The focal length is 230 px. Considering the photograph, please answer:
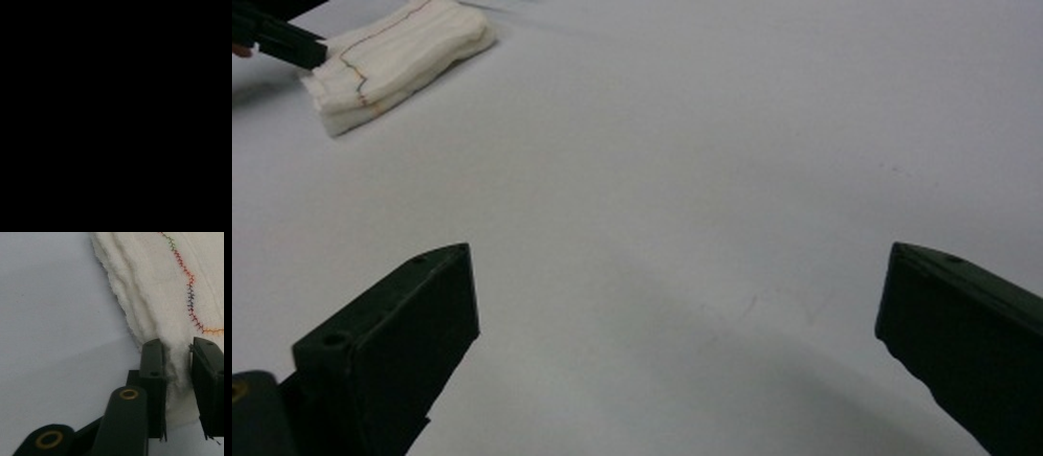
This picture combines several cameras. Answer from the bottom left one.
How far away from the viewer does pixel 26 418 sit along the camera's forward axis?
0.340 ft

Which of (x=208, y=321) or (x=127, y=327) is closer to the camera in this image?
(x=208, y=321)

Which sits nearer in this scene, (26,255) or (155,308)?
(155,308)

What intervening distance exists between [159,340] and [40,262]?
0.09 m

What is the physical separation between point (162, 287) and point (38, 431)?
0.289 ft

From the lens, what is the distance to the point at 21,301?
127mm

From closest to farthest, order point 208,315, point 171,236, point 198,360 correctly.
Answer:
point 198,360 → point 208,315 → point 171,236

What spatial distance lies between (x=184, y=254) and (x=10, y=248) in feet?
0.32

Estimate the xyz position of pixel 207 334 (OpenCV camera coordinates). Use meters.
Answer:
(0.043, -0.005, 0.097)

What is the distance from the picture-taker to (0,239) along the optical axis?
0.465 ft

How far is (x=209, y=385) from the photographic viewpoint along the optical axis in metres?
0.07

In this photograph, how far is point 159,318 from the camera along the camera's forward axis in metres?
0.10

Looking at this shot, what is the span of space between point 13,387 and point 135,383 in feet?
0.20

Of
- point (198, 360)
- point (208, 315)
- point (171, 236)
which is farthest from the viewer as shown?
point (171, 236)

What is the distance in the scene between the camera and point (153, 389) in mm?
71

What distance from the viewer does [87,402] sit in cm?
10.7

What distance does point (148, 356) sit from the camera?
3.28 inches

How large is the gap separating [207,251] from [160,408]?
0.10m

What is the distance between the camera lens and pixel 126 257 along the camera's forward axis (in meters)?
0.13

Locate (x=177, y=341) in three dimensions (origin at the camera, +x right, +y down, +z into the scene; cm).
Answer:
(2.8, -0.1, 9.3)

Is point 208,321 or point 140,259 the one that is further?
point 140,259

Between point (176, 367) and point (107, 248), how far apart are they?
8.1 centimetres

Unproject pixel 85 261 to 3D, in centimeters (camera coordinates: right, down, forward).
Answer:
(-1.5, -4.9, 14.0)
